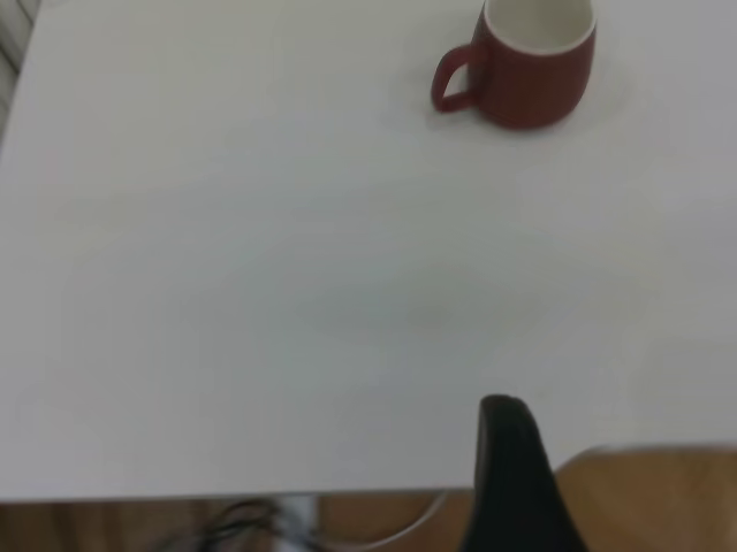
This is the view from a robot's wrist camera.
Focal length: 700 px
What's the distance to the spot at <408, 92> from the camera position, in centimetres?
57.3cm
For this image, determine the depth of the spot at <500, 516>. In centimetres, please.
8.7cm
How much is the distance from the spot at <646, 432> to the spot at <47, 209>, in centimetres?
45.4cm
From the viewpoint of this shot, is the spot at <646, 432> under 80cm away?
yes
Say whether the spot at <237, 166> is located less than 94cm from the camera that shot this.
yes
how far is the spot at <555, 412> from the spot at <500, 516> in real life
In centimetres, please.
38.1cm
